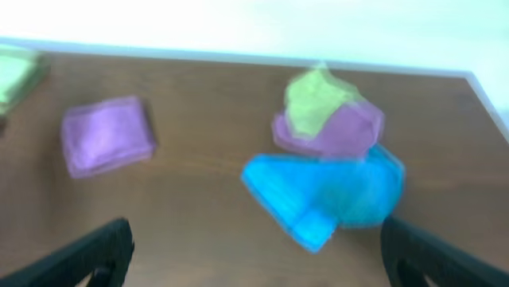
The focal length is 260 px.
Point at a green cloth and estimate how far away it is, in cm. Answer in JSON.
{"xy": [319, 92], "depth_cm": 58.9}
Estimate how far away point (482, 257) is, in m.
0.442
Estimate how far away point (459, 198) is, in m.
0.504
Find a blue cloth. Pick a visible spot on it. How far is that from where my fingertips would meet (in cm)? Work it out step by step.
Where the fingertips would meet: pixel (251, 237), depth ≈ 9.5 cm
Blue cloth: pixel (320, 195), depth ≈ 47.9 cm
Forward = object depth - fingertip depth = 47.9 - 9.5 = 38.4 cm
Right of the fingertips ≈ 12.8 cm
Down from the fingertips ≈ 6.4 cm
Total distance = √(forward² + right² + down²) = √(38.4² + 12.8² + 6.4²) = 41.0 cm
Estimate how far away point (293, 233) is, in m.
0.429
